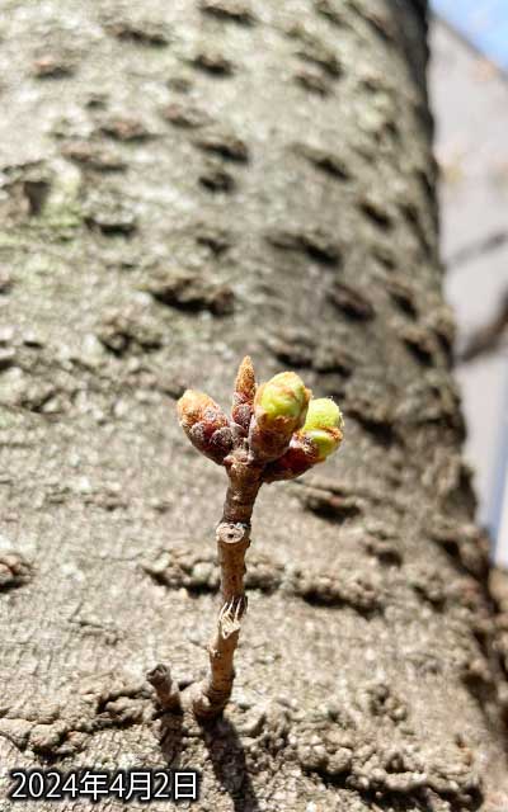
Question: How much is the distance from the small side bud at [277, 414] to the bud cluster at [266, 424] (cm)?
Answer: About 0.2cm.

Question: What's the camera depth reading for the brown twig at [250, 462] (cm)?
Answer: Maybe 12.5cm.

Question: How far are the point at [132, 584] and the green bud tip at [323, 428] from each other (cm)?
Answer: Roughly 4.2cm.

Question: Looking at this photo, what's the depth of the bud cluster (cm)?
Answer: It's roughly 11.9cm from the lens.

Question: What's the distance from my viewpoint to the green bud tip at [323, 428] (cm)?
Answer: The depth is 12.5cm.

